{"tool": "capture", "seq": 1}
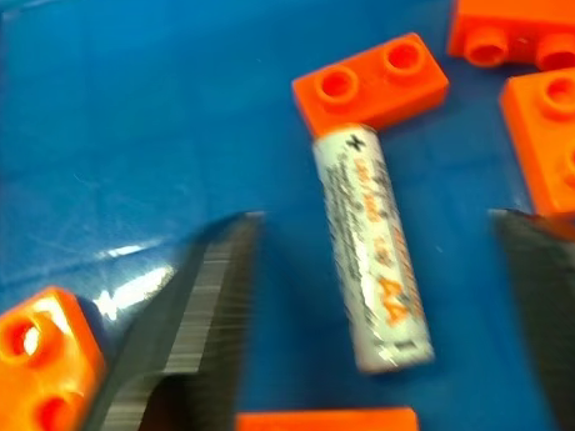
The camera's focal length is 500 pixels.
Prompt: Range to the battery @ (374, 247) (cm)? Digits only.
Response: 10.2

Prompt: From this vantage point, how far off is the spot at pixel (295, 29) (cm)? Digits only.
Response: 13.3

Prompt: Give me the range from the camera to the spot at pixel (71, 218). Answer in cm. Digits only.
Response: 12.4

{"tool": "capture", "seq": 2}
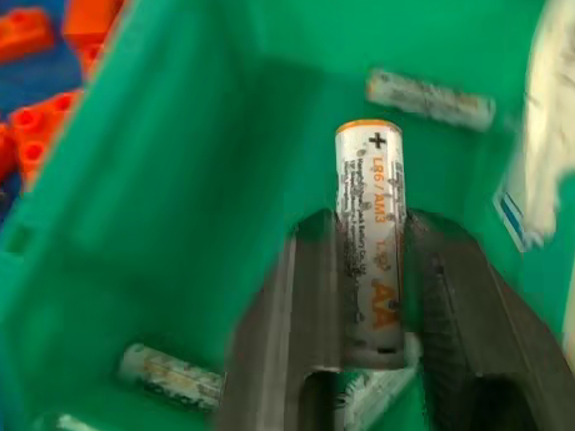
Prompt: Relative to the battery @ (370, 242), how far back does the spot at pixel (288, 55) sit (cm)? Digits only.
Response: 11.5

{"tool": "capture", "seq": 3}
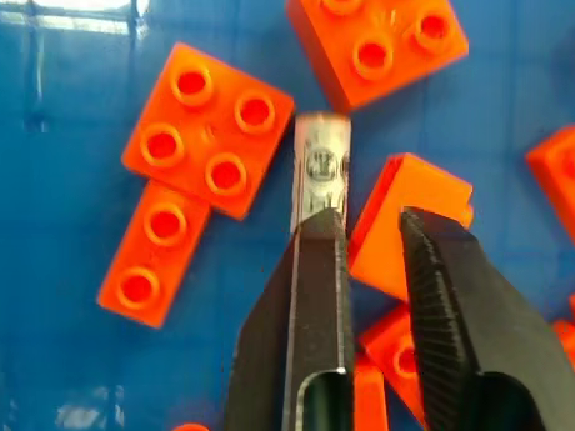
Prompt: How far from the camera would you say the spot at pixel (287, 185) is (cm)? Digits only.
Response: 13.5

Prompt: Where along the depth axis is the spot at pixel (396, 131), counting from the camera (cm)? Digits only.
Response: 13.8

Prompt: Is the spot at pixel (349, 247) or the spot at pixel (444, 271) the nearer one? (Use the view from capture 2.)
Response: spot at pixel (444, 271)

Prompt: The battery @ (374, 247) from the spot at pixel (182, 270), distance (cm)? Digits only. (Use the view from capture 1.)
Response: 4.2

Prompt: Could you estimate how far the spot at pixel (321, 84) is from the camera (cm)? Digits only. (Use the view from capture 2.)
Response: 20.5

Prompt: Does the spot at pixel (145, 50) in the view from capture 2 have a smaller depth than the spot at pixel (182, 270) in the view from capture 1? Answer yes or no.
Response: No.

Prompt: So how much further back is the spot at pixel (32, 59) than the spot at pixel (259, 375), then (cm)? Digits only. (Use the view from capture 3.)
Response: 6.2

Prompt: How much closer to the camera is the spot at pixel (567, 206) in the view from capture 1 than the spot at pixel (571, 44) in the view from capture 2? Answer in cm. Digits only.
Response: 2.6

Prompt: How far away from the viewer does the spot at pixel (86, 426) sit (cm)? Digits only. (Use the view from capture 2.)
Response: 12.5

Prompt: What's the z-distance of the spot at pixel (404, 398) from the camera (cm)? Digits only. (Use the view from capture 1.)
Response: 10.0

